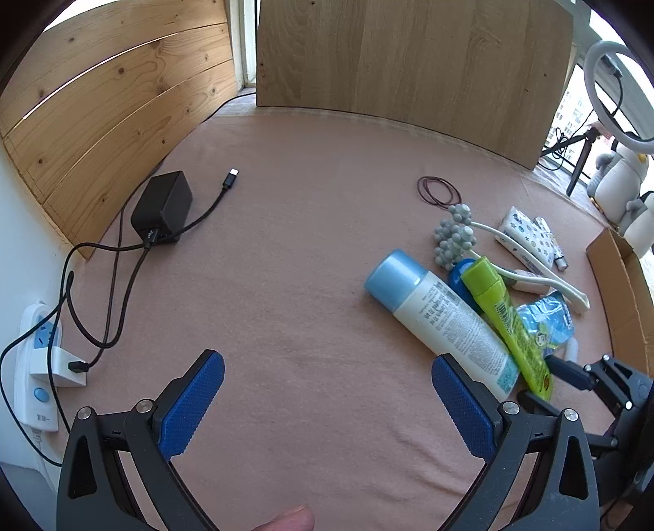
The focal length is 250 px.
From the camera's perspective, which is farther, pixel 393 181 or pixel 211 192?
pixel 393 181

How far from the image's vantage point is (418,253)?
0.213 meters

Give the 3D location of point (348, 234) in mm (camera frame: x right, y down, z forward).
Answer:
(18, -39, 218)

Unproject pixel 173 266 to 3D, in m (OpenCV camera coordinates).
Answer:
(-0.136, -0.011, 0.192)

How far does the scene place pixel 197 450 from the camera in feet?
0.401

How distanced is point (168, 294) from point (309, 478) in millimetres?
175

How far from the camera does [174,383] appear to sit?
0.076 meters

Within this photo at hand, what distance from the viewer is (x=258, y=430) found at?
13.5cm

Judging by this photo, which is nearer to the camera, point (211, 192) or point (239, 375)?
point (239, 375)

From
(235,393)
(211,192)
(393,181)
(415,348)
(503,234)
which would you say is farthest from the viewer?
(393,181)

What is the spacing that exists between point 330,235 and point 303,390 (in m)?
0.129

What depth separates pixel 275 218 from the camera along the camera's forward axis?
223mm

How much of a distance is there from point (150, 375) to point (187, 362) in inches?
1.39

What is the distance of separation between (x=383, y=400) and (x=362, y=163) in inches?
9.94

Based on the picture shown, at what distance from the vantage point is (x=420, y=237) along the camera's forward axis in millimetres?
223

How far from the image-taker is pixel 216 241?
207 millimetres

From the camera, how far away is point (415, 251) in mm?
214
